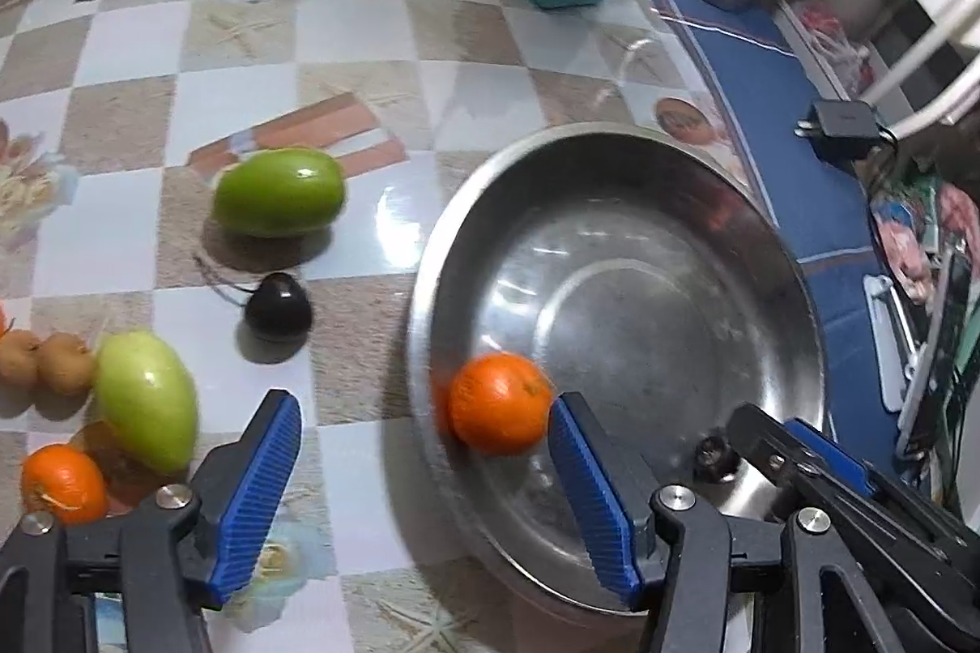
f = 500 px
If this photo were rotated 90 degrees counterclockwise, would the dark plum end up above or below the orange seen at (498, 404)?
below
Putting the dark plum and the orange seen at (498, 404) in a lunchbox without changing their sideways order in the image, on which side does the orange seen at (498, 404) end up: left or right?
right
